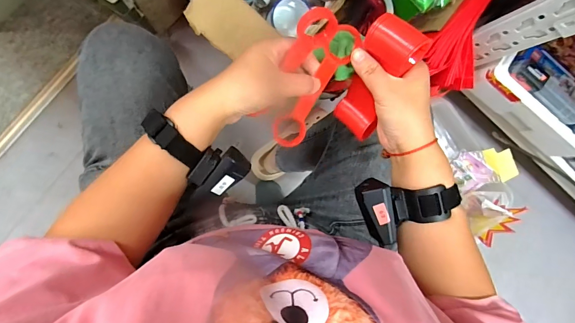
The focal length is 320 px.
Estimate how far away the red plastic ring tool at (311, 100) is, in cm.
35.2
